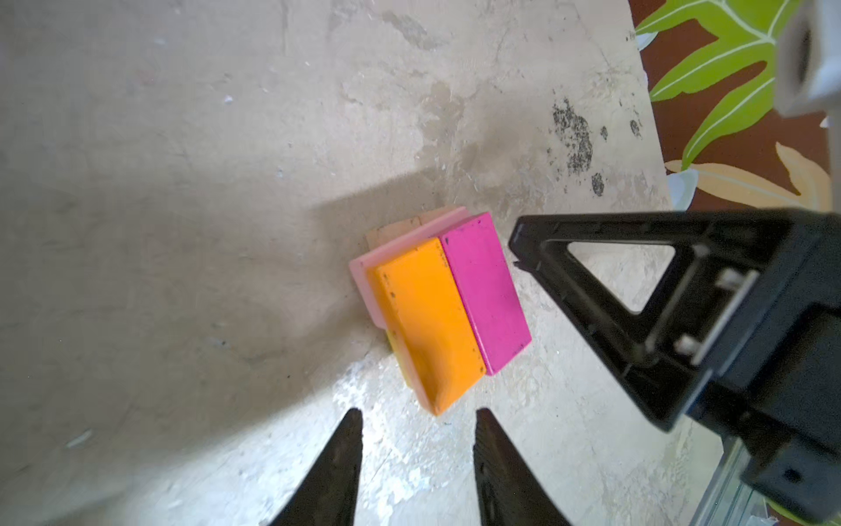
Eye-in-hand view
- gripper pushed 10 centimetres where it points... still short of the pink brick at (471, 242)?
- No.
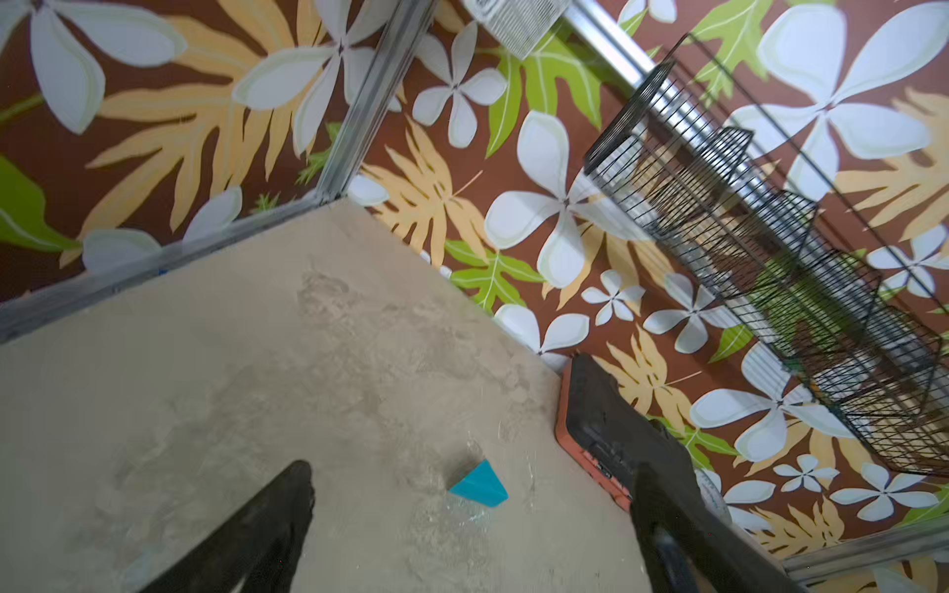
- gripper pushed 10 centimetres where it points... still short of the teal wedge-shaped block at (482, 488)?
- Yes.
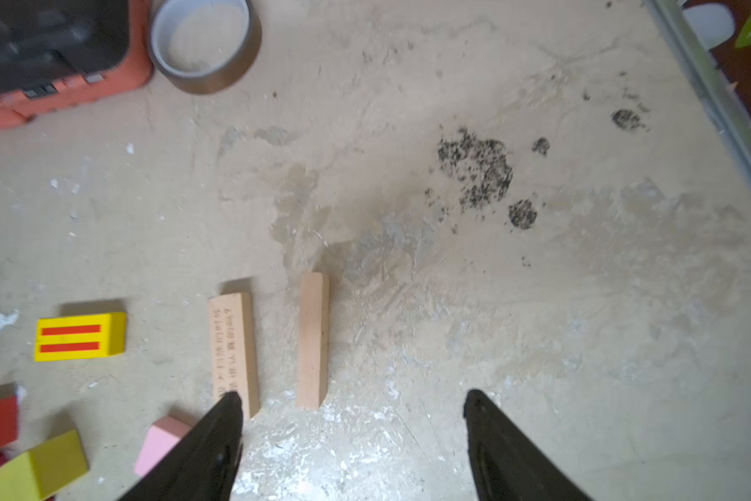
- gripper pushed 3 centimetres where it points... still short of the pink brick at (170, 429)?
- Yes.
